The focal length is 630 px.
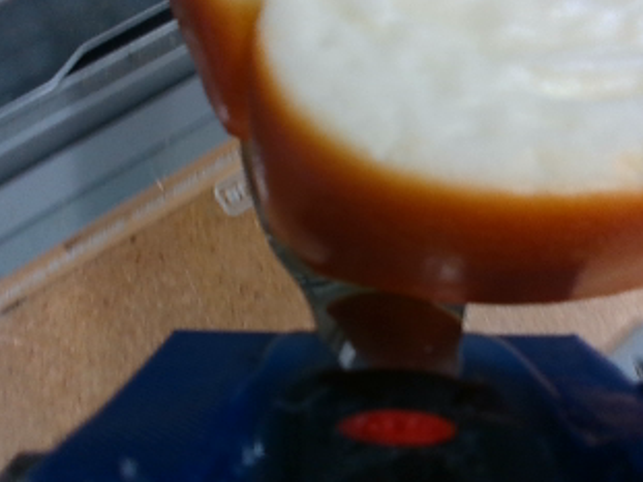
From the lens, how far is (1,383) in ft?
0.800

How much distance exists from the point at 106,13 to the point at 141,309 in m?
0.117

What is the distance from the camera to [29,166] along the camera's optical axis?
0.198 metres

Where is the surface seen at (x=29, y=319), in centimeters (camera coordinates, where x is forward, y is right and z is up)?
(25.3, -11.5, -3.1)

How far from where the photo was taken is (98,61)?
19.7 cm

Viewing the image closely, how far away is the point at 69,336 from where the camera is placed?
0.252m

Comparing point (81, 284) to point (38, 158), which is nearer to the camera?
point (38, 158)

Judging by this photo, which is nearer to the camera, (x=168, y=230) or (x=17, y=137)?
(x=17, y=137)

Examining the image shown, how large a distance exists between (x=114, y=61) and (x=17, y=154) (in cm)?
4.1

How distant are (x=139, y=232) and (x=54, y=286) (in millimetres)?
39

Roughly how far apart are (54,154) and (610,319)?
0.752 feet

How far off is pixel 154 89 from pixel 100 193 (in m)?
0.038

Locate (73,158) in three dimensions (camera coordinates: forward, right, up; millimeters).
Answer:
(201, -78, 26)

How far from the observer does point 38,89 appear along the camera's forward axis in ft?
0.624

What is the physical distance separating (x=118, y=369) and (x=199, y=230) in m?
0.065

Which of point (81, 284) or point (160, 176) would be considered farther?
point (81, 284)

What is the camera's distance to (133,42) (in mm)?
199

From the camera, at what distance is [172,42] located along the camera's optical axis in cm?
20.5

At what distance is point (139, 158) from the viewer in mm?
207

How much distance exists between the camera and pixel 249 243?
272 millimetres

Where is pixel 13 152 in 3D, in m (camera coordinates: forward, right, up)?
(0.192, -0.092, 0.027)
